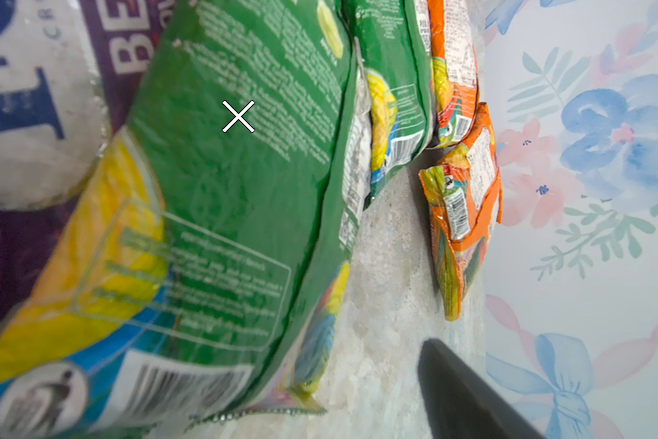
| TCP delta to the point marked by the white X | Left 10 millimetres, up 67 millimetres, forward 10 millimetres |
